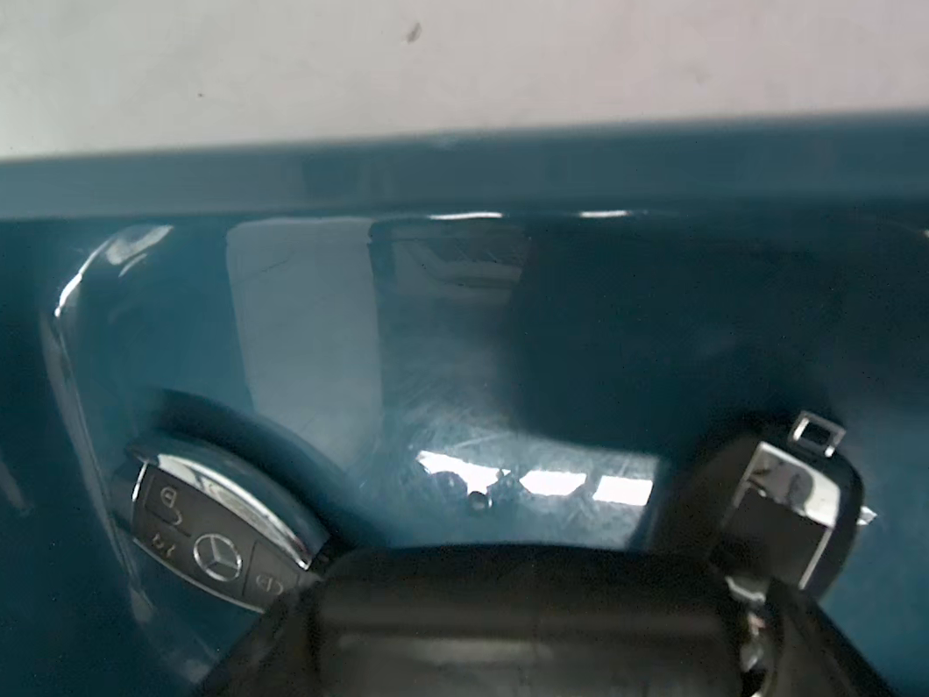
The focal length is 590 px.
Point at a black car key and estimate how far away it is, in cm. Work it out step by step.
Pixel: (493, 650)
Edge pixels: (318, 648), (738, 653)
Apparent size = sqrt((738 - 318)^2 + (653 - 648)^2) = 420 px
True size ≈ 5.8 cm
Depth = focal length * true size / apparent size = 590 * 5.8 / 420 = 8.1 cm
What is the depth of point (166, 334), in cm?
14.4
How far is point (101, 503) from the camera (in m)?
0.16
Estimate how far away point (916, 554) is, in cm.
11.5
